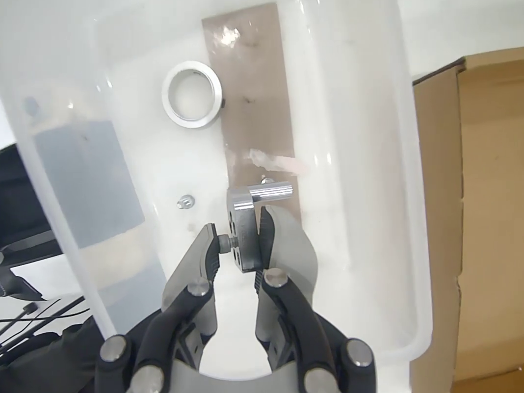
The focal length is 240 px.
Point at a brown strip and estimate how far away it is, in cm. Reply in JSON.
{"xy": [244, 46], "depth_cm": 17.9}
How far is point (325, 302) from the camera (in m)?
0.23
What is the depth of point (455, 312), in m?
0.16
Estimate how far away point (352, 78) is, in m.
0.18
